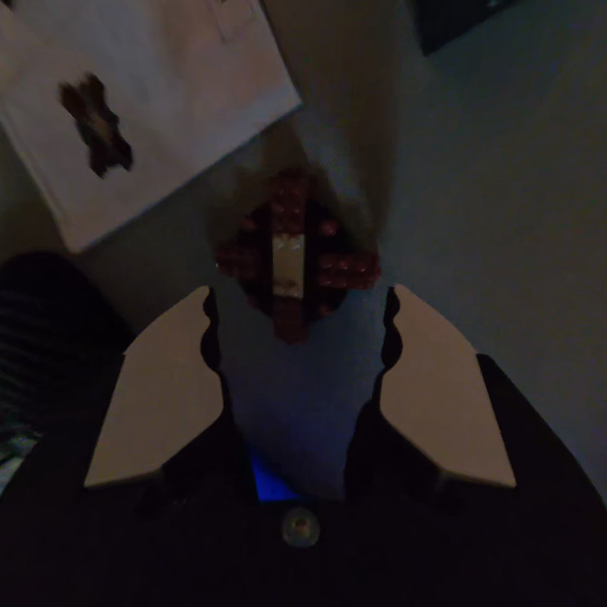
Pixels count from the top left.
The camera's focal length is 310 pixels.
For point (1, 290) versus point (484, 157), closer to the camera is point (484, 157).
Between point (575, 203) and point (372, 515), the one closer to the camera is point (372, 515).
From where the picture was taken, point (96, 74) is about 17.1 cm away.
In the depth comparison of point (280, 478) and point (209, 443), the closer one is point (209, 443).
